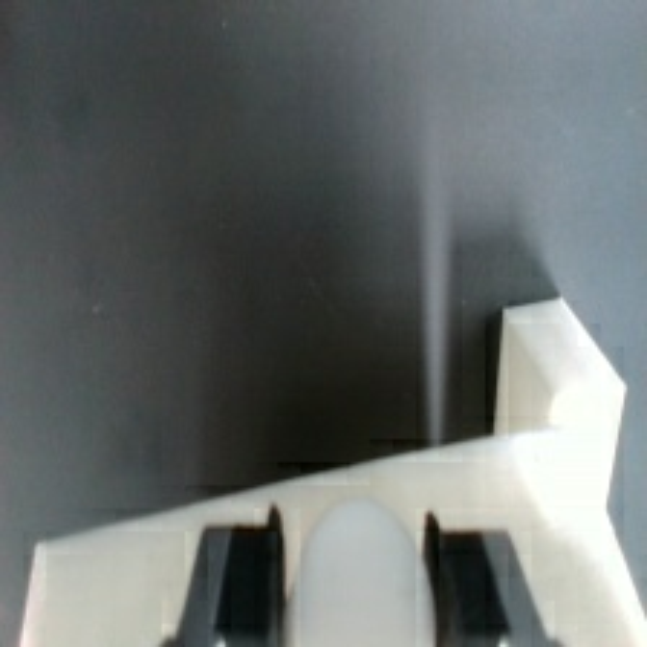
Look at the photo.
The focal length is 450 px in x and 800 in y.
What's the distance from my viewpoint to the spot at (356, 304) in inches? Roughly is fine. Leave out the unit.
6
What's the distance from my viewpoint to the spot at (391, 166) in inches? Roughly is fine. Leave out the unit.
5
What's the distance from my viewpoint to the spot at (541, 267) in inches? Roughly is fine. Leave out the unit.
6
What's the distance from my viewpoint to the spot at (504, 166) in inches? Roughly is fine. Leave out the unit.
5
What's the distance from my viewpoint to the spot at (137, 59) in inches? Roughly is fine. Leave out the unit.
5
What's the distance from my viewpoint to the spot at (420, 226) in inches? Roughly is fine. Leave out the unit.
5
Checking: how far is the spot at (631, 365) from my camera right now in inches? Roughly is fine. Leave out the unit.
6
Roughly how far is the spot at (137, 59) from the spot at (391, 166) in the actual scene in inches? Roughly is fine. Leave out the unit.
3
